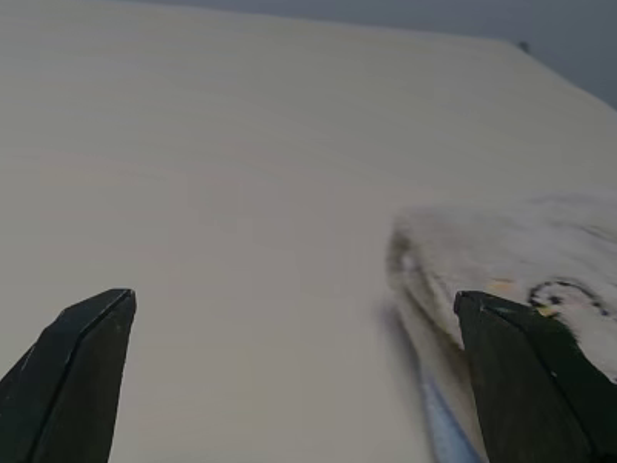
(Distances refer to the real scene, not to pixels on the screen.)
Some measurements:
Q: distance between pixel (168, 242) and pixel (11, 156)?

About 15.2 centimetres

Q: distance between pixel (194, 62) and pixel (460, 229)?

About 48.4 centimetres

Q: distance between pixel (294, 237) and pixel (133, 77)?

About 32.2 centimetres

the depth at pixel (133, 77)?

About 58.1 centimetres

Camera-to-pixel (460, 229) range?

About 24.2 centimetres

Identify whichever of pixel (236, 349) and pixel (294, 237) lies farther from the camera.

Pixel (294, 237)

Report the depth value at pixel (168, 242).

About 32.4 centimetres

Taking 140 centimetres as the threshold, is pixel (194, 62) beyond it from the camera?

No

